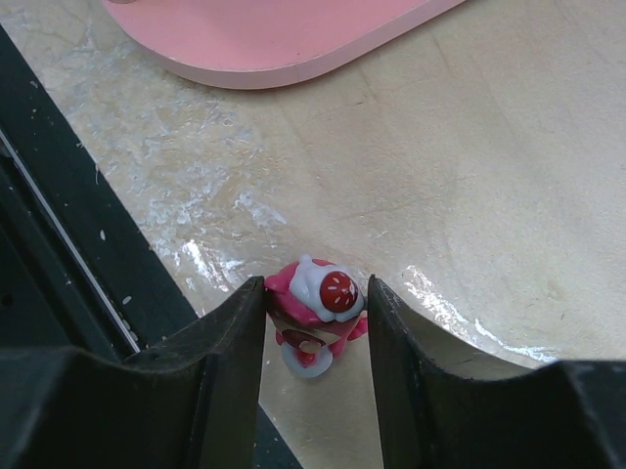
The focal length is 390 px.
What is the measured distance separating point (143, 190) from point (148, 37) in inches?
2.94

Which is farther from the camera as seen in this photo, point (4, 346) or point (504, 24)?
point (504, 24)

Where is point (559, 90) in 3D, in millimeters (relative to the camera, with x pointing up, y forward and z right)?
(79, 199, 125)

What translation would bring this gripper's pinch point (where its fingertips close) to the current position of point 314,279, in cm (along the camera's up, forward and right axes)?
(0.4, -1.6, -0.1)

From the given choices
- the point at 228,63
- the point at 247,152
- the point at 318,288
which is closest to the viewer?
the point at 318,288

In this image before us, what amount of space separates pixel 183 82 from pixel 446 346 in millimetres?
199

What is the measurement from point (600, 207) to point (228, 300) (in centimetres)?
18.2

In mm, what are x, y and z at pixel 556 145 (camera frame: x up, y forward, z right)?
(49, 194, 120)

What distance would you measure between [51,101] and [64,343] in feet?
0.459

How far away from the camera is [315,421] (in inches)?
6.98

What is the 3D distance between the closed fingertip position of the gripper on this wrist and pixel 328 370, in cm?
5.4

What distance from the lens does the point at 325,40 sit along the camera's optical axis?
18.1cm

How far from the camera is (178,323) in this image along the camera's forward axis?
0.644ft

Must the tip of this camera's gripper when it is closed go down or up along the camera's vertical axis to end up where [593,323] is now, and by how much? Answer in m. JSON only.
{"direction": "down", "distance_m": 0.021}

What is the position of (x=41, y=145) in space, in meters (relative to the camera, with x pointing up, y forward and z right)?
(0.056, 0.222, -0.164)

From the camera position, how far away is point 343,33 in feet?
0.594

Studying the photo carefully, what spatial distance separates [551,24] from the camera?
0.206 metres

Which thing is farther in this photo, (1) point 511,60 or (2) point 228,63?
(1) point 511,60

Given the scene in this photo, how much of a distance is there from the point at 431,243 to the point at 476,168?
46 millimetres

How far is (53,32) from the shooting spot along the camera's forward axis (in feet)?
0.728

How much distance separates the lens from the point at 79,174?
8.44 inches

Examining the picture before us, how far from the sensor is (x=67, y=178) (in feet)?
0.711

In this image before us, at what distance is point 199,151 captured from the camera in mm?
204

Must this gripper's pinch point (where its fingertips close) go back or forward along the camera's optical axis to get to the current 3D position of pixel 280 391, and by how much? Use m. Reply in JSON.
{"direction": "back", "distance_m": 0.042}

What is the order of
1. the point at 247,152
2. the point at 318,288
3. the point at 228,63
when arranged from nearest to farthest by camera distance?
1. the point at 318,288
2. the point at 228,63
3. the point at 247,152

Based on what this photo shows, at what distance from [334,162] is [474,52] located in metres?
0.098
